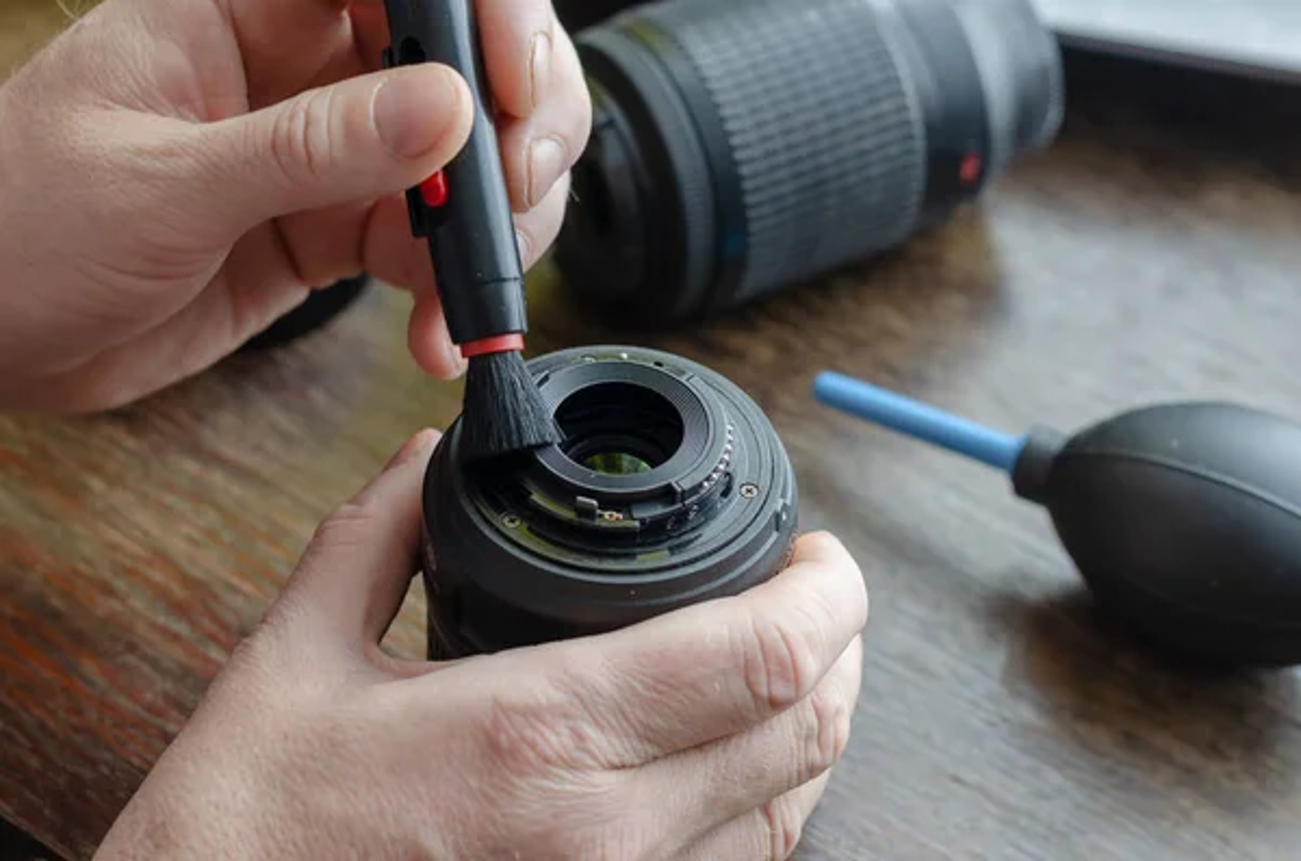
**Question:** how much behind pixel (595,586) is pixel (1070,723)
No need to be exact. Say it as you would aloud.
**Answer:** Eighty-one millimetres

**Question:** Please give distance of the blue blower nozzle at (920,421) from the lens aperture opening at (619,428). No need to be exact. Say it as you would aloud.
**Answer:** One hundred six millimetres

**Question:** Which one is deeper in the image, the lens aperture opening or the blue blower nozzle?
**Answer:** The blue blower nozzle

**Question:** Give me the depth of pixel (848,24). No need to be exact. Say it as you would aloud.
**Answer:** Four hundred fifty-five millimetres

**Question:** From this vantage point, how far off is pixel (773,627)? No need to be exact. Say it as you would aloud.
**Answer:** Three hundred six millimetres

